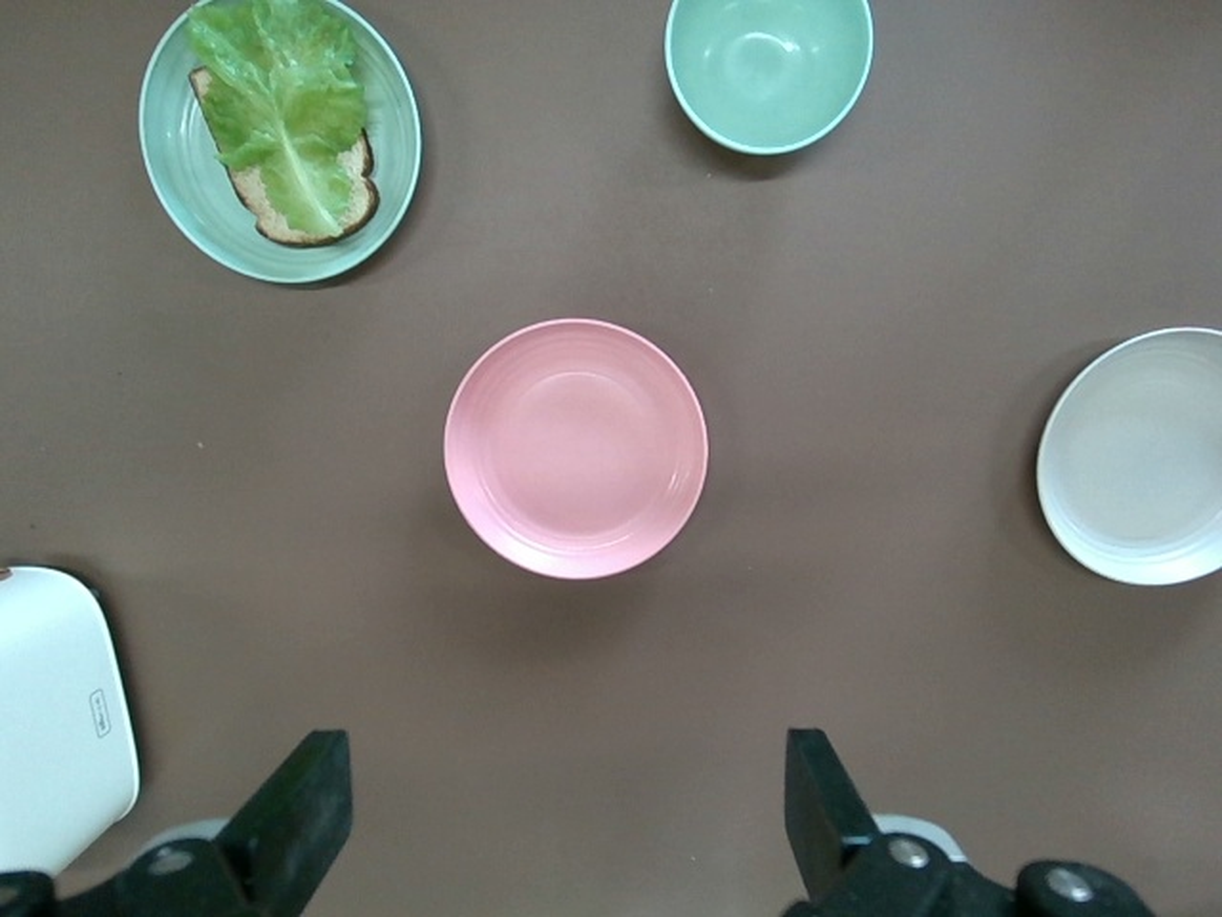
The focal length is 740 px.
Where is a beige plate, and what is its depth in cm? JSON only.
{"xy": [1138, 453], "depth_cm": 56.3}
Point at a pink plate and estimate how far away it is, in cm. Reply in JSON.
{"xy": [573, 449], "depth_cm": 57.8}
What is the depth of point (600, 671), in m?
0.61
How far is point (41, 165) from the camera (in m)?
0.55
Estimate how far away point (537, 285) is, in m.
0.56
